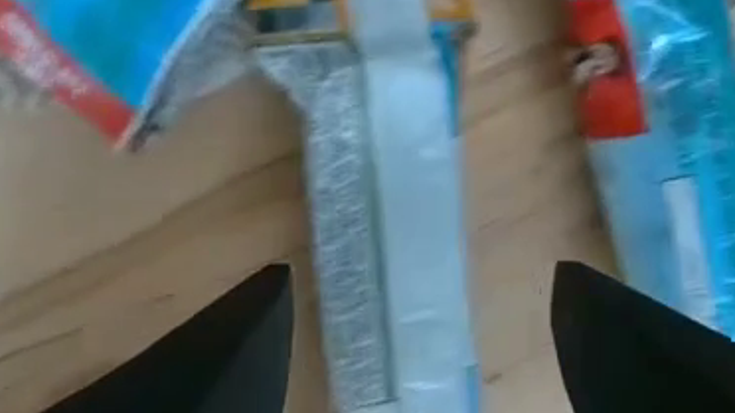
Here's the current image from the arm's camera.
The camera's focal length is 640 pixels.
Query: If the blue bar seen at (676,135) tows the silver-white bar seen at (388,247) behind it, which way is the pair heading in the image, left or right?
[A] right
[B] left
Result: A
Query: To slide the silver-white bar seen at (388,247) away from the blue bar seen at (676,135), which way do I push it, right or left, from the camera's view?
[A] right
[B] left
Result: B
